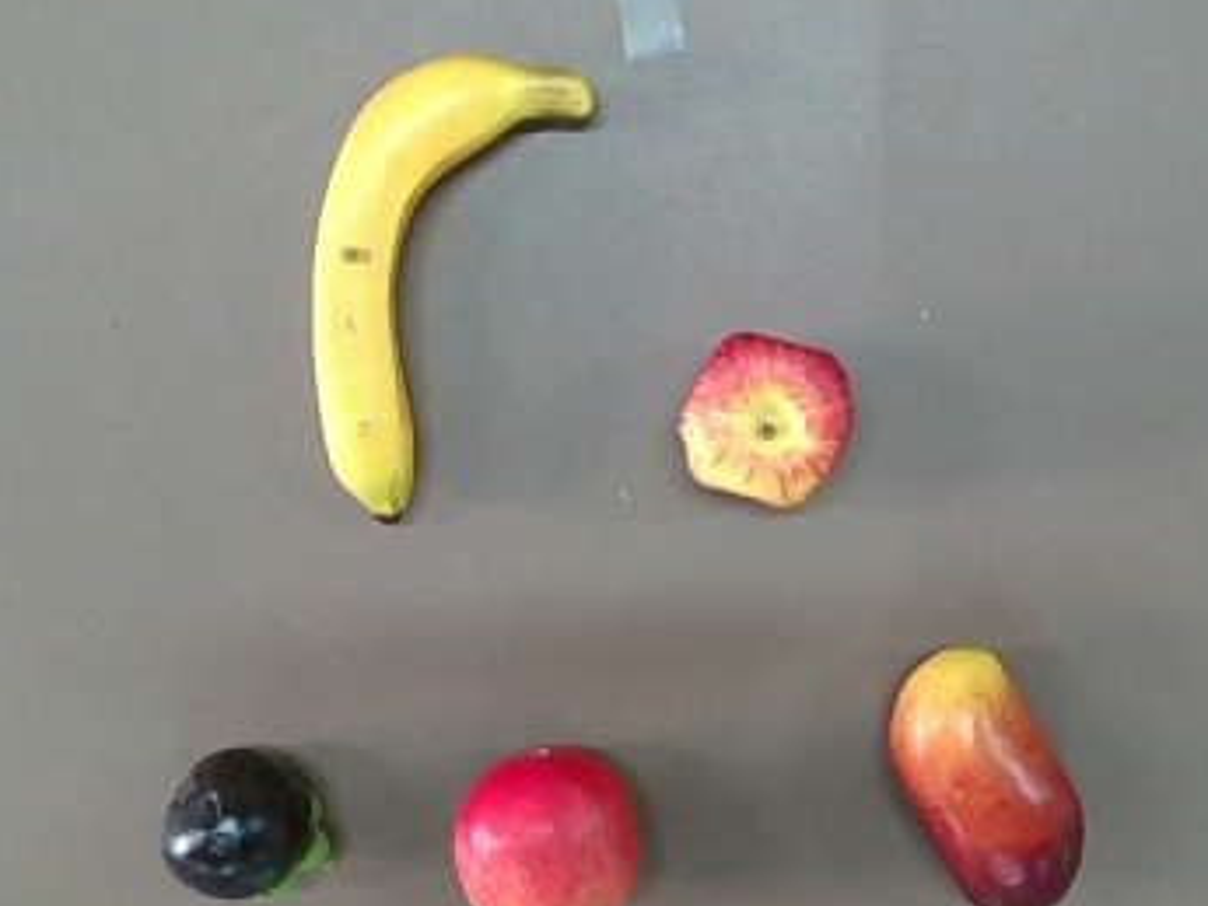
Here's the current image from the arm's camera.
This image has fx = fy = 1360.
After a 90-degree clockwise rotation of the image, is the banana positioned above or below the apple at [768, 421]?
above
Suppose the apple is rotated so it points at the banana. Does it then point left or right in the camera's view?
left
